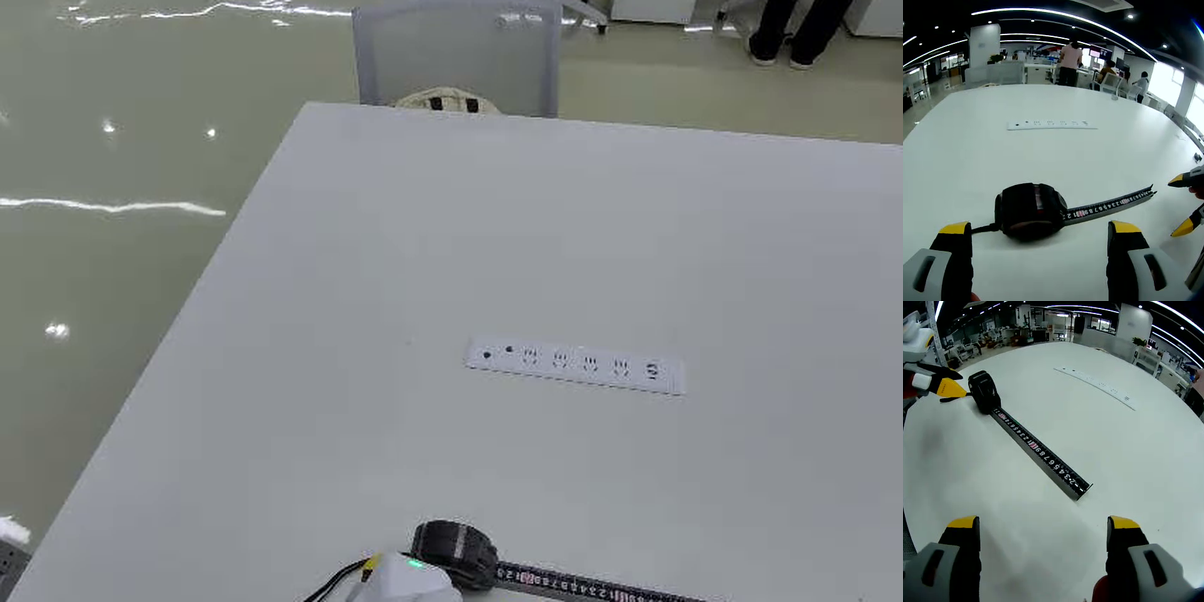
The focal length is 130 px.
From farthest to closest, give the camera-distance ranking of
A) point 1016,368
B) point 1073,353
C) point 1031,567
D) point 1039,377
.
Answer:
1. point 1073,353
2. point 1016,368
3. point 1039,377
4. point 1031,567

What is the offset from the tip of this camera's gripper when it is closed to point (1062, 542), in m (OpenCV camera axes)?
(0.017, 0.048, 0.017)

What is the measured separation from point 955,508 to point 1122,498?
0.837 ft

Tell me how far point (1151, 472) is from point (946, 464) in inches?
15.20

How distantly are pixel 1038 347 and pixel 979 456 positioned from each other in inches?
31.25

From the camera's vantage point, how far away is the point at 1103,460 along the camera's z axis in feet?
0.688

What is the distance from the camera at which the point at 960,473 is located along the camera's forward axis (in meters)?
0.179

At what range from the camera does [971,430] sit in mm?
233

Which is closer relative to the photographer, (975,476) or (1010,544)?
(1010,544)

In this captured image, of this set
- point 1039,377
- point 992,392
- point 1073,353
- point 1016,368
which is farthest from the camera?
point 1073,353

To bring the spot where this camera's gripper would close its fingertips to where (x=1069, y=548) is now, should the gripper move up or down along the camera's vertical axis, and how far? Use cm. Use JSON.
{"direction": "down", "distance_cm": 5.6}

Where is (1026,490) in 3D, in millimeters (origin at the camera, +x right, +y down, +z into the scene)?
(-37, 54, 176)

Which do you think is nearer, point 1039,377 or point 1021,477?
point 1021,477

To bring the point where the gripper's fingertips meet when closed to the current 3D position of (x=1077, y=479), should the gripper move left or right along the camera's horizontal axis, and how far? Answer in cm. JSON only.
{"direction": "right", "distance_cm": 3.6}

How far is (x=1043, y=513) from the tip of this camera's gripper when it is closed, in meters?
0.040

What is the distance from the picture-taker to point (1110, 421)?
26.5cm

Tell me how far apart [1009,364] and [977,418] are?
340 mm

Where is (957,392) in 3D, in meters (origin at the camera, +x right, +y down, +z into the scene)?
(-0.143, -0.091, 0.147)

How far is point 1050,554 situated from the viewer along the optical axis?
129 mm

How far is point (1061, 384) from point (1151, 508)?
14.14 inches

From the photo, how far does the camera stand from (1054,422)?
0.822ft

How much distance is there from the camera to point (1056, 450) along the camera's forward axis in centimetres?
21.6

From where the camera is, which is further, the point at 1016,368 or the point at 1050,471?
the point at 1016,368

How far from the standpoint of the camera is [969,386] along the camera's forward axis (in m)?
0.230

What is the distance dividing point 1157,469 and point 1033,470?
9.59 inches

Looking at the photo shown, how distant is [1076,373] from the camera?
394 millimetres

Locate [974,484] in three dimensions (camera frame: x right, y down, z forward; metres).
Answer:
(-0.121, 0.051, 0.172)
